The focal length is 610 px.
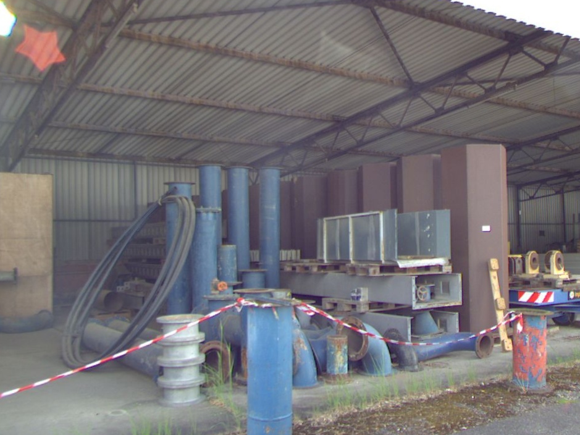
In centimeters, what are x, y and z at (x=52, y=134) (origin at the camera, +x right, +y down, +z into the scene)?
(-629, -211, 1648)

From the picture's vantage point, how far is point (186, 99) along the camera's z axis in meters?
14.1

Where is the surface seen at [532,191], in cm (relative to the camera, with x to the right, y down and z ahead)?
(1202, -126, 3006)

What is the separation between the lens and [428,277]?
8.37 metres

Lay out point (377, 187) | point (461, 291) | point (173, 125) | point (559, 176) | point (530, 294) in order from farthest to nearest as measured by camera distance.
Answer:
point (559, 176) > point (173, 125) > point (377, 187) > point (530, 294) > point (461, 291)

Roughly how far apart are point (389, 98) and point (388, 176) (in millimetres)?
5407

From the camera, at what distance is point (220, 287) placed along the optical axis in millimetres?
8270

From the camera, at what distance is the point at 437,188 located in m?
9.12

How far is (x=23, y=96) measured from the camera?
13.6 m

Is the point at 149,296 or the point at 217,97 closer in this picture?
the point at 149,296

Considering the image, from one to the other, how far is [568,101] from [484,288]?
10.8m

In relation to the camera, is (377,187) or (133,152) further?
(133,152)

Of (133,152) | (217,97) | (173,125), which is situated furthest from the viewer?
(133,152)

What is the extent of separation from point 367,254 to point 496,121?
12.2 m

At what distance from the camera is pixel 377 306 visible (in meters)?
9.18

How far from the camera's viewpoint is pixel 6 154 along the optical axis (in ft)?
53.0

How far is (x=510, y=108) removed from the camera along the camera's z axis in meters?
17.1

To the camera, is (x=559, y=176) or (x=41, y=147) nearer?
(x=41, y=147)

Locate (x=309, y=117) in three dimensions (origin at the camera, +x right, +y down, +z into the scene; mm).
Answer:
(527, -2600, 16606)

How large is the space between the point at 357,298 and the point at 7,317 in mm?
6163

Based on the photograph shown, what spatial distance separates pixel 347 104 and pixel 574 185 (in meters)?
21.0

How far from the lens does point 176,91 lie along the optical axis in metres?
13.9

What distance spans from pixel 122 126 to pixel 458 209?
10374 mm
